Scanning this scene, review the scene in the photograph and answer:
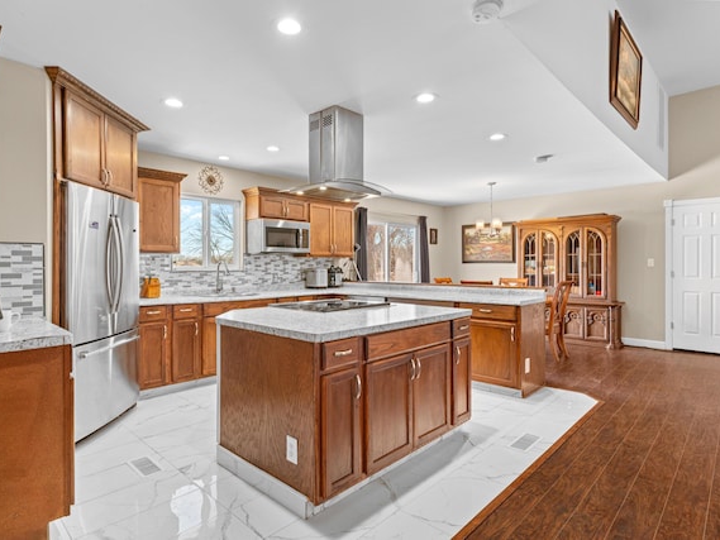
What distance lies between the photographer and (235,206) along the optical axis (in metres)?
5.30

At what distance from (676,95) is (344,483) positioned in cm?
685

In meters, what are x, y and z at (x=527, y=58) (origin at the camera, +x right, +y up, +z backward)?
(1.02, 1.29, -2.57)

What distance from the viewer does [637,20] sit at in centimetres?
412

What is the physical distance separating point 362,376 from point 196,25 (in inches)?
81.6

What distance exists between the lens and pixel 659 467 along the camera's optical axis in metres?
2.46

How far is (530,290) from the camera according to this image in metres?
4.04

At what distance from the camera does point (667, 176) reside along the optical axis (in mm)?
5888

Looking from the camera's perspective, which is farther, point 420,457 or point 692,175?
point 692,175

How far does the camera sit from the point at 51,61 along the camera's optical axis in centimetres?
256

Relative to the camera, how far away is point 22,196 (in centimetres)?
254

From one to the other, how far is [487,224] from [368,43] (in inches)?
228

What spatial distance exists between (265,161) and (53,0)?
2.98 metres

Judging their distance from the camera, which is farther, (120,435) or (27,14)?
(120,435)

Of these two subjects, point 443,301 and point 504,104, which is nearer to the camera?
point 504,104

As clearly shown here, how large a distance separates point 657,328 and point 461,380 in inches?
189

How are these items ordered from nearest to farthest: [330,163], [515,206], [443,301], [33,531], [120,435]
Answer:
[33,531] < [120,435] < [330,163] < [443,301] < [515,206]

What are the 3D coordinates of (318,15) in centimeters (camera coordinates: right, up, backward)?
(-22, 133, -218)

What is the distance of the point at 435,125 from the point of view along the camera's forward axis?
149 inches

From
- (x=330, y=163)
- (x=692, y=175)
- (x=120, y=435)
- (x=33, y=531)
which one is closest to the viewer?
(x=33, y=531)

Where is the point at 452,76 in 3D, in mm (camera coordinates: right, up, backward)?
(620, 1305, -2826)

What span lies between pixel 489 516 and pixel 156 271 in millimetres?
3941

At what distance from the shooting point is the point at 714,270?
5561 millimetres
